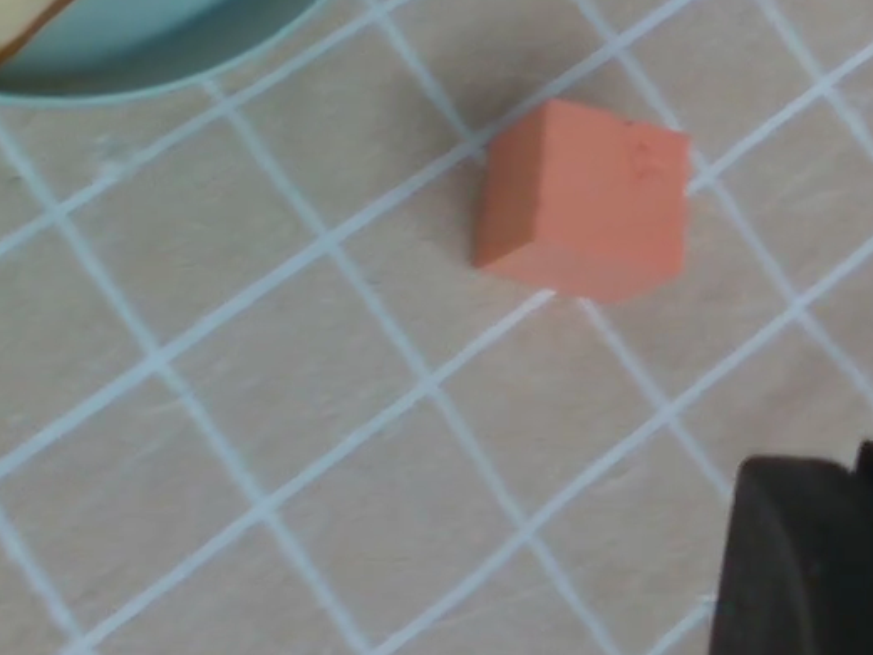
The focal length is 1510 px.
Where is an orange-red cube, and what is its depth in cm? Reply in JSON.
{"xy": [583, 183], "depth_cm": 33.5}
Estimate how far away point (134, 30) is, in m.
0.353
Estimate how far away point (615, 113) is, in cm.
38.0
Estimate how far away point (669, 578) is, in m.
0.351
